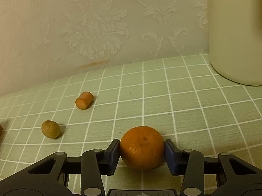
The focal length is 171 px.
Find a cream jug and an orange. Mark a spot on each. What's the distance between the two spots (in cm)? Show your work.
Cream jug: at (248, 20), depth ≈ 15.5 cm
Orange: at (142, 147), depth ≈ 12.3 cm
Difference across the image ≈ 18.1 cm
Depth difference = 15.5 − 12.3 = 3.2 cm
Straight-line distance = √(difference across the image² + depth difference²) = √(18.1² + 3.2²) = 18.4 cm
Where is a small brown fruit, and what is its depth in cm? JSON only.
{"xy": [51, 129], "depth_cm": 20.2}
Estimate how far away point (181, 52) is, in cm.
32.8
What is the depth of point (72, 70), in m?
0.360
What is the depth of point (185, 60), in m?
0.295
